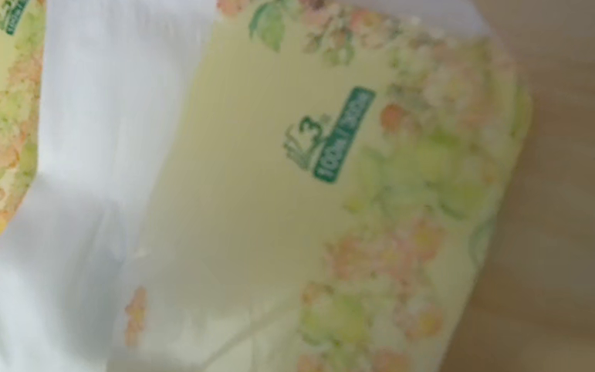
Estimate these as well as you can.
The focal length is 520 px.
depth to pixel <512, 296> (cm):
10.9
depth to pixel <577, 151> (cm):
10.6
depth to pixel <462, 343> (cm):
11.2
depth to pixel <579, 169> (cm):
10.5
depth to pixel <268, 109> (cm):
8.3
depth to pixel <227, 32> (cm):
8.7
